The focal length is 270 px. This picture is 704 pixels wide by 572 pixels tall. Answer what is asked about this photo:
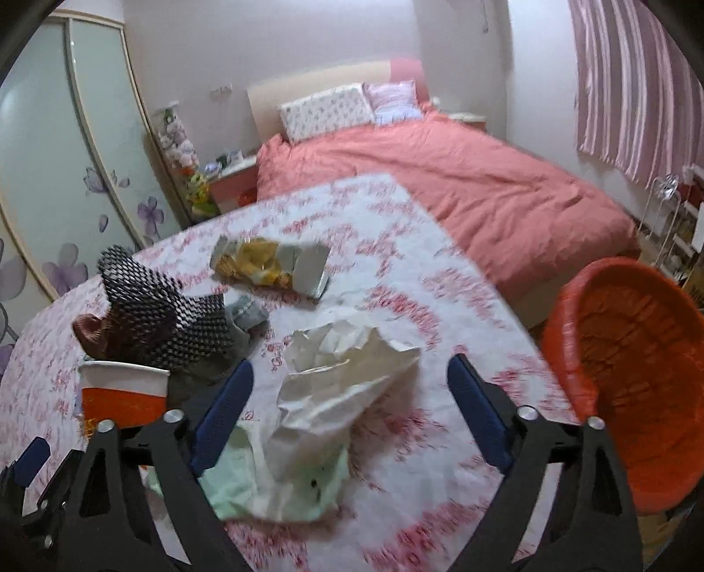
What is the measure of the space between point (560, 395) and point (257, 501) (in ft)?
0.651

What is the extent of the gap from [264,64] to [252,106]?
0.383 metres

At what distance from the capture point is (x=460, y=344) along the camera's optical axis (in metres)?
0.172

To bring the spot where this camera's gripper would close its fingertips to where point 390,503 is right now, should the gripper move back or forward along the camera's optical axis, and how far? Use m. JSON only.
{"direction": "back", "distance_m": 0.022}

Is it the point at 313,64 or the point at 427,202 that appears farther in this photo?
the point at 313,64

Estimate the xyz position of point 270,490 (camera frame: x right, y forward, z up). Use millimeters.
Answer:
(-46, 118, -117)

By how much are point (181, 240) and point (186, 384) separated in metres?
0.293

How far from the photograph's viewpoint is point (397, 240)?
268mm

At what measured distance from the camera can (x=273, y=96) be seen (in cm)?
164.4

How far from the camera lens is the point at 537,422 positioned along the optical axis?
2.42 inches

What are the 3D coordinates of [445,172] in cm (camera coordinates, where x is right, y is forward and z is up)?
(38.5, 100.6, 47.1)

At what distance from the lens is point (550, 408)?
0.122 metres

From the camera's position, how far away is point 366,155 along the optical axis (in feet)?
4.271

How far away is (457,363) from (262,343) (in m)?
0.151

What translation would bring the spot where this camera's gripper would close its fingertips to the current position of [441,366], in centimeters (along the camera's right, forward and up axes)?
(5.6, 3.4, -1.5)

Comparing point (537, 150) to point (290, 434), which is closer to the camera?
point (290, 434)

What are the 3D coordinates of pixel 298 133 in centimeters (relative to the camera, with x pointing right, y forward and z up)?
(-37.7, 168.8, 108.0)

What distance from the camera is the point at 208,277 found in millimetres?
281

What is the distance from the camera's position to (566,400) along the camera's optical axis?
0.405 ft

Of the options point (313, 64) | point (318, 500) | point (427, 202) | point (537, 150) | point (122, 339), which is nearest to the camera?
point (318, 500)

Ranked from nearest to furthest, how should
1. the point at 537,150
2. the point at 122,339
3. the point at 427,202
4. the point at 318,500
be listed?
the point at 318,500 < the point at 122,339 < the point at 427,202 < the point at 537,150

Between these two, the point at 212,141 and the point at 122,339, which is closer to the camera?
the point at 122,339

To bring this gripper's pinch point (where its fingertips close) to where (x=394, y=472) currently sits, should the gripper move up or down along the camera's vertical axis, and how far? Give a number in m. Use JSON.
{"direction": "down", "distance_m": 0.064}

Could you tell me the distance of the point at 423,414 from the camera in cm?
14.3

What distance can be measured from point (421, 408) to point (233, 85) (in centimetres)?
236.2

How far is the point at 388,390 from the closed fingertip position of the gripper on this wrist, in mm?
46

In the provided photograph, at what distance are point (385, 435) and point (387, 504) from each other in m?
0.042
